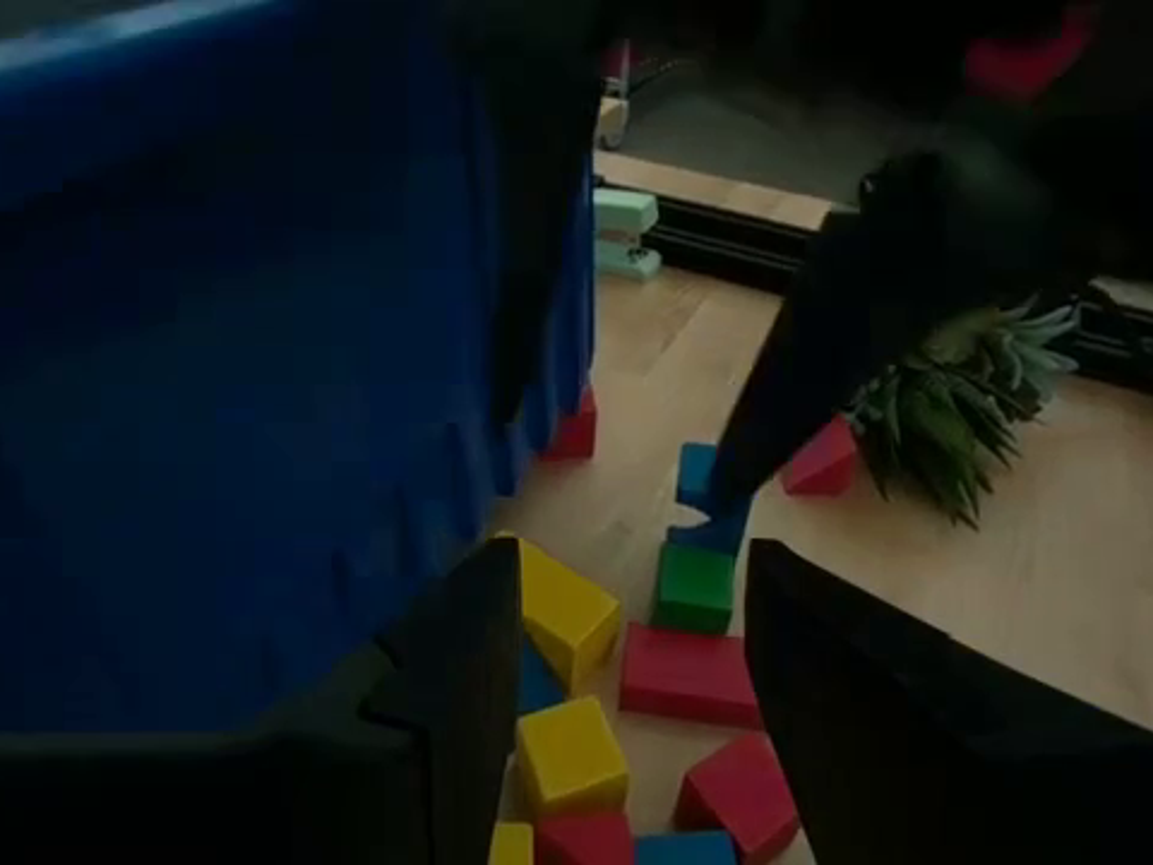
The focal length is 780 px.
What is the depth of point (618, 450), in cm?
41.4
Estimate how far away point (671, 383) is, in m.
0.46
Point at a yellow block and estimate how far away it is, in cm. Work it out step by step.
Location: (575, 777)
Opposite edges: (559, 705), (583, 811)
Size in the image = sqrt((583 - 559)^2 + (811 - 705)^2) = 109 px
True size ≈ 3.3 cm
Depth = focal length * true size / size in the image = 780 * 3.3 / 109 = 23.6 cm
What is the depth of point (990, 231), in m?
0.14
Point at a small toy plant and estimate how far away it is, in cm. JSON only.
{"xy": [938, 409], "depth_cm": 37.3}
